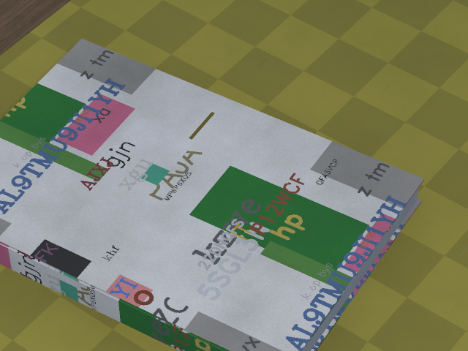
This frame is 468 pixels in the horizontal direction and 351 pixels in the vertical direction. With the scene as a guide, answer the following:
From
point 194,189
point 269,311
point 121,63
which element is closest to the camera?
point 269,311

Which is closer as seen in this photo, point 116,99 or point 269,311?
point 269,311

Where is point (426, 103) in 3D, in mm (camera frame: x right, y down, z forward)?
(103, -39, 854)

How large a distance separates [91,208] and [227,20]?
17.2cm

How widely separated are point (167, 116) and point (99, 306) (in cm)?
12.0

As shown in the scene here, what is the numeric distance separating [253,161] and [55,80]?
0.12 m

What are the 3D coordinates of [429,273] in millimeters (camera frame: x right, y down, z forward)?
(95, 48, 772)

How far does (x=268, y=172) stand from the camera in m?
0.80

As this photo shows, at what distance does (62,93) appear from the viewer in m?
0.84

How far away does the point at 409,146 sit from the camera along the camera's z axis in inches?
32.73

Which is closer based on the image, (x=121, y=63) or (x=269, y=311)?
(x=269, y=311)

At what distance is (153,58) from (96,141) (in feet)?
0.29

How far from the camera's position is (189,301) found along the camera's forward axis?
0.74m

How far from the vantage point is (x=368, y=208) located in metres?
0.78

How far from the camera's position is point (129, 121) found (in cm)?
82.2

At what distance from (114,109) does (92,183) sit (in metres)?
0.05

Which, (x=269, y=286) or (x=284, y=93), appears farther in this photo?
(x=284, y=93)

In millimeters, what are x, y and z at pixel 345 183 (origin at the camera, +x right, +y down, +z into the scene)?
(55, 4, 790)

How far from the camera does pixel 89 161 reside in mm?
802

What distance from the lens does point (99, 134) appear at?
2.676ft

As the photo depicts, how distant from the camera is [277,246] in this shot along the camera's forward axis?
30.00 inches

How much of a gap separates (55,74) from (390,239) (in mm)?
202

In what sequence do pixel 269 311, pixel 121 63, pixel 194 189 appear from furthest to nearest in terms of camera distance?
pixel 121 63, pixel 194 189, pixel 269 311
